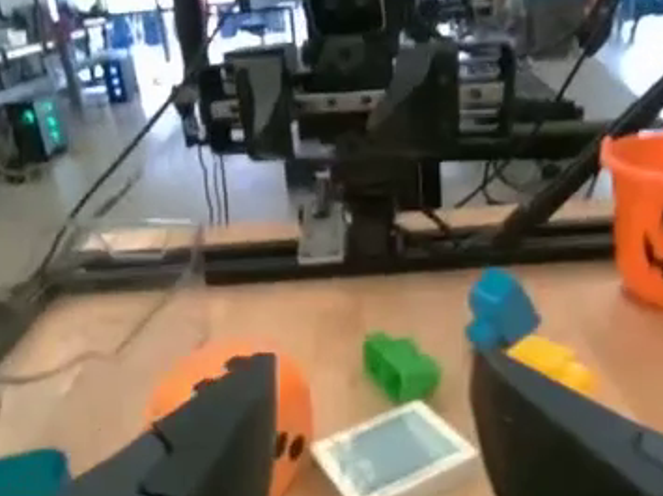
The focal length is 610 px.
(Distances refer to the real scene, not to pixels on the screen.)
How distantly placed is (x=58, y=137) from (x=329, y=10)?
4.828 m

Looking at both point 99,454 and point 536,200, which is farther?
point 536,200

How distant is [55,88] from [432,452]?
5.309m

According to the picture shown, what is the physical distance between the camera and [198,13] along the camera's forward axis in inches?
41.04

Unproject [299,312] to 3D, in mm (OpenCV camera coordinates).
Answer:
(-32, 65, 602)

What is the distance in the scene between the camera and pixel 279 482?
0.376 metres

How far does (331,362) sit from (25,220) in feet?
11.127

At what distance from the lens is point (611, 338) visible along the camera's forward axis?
51.7cm

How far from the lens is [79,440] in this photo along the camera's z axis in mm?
446

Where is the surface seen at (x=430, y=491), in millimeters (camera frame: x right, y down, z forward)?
(62, 152, 375)

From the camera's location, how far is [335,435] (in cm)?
40.6

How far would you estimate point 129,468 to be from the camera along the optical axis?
0.063 m

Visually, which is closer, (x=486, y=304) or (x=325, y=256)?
(x=486, y=304)

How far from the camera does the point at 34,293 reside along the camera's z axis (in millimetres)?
637

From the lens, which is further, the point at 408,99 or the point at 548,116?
the point at 548,116

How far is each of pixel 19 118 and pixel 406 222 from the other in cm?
440.1

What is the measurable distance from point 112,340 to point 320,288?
216 millimetres

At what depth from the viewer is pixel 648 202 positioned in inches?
19.85

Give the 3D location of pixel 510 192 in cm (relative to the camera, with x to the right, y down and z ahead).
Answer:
(25.2, -7.7, 86.4)

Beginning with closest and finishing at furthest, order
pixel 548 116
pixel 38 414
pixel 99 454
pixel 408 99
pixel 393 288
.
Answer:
1. pixel 408 99
2. pixel 99 454
3. pixel 38 414
4. pixel 393 288
5. pixel 548 116

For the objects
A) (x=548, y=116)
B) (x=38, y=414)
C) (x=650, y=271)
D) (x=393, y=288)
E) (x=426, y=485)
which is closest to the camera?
(x=426, y=485)

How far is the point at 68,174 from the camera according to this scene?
4.235 metres

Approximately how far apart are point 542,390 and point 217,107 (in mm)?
319
